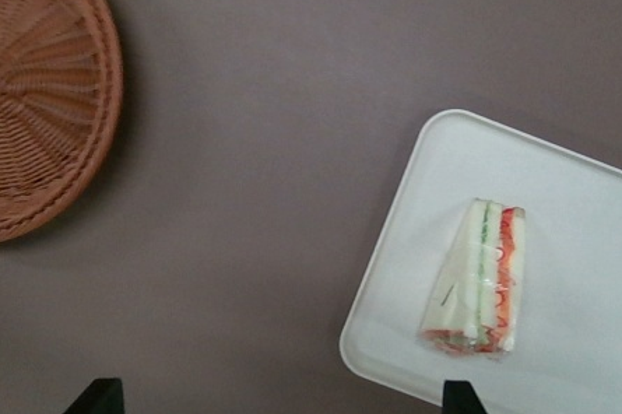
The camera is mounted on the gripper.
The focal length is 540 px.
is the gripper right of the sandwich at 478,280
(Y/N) N
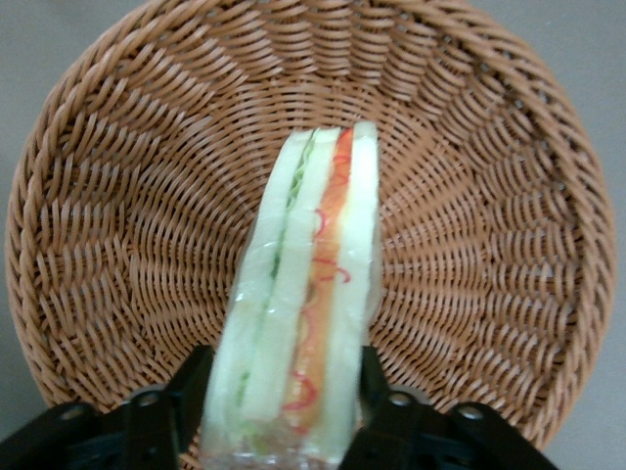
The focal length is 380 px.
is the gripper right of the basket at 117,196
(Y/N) Y
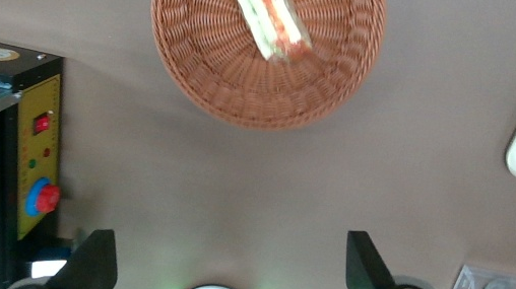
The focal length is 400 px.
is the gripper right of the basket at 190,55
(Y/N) Y
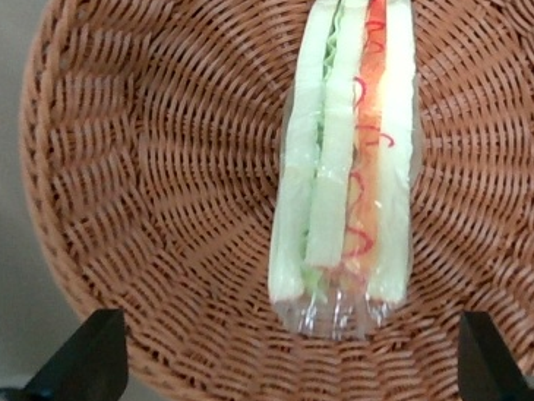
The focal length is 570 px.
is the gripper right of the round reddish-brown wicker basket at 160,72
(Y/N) Y
